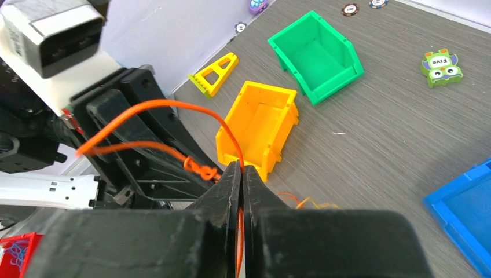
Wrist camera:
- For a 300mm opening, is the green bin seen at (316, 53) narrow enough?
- Yes.
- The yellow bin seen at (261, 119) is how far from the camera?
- Approximately 575mm.
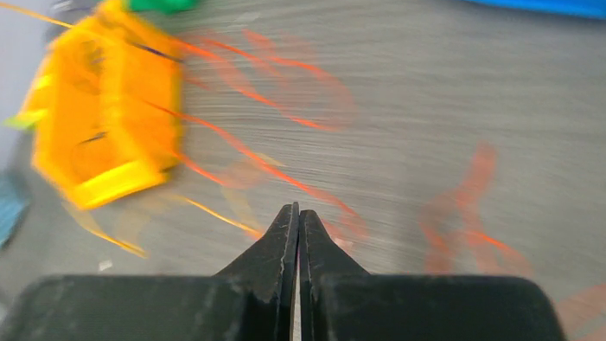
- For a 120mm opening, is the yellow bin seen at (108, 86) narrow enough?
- No.
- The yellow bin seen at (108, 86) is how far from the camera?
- Approximately 319mm.
